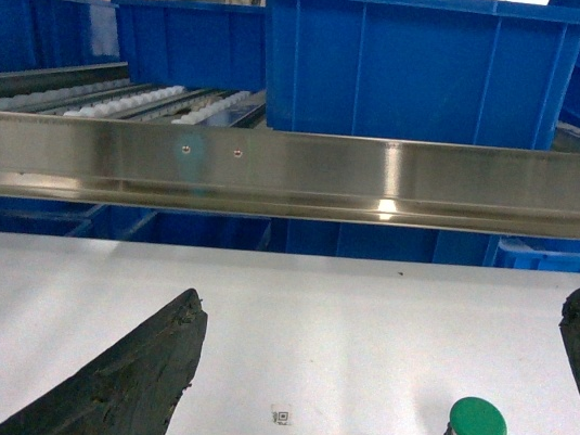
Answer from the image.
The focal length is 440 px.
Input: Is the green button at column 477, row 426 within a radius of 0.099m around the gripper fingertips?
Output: nope
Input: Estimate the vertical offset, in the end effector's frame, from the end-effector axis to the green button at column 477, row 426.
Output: down: 0.195m
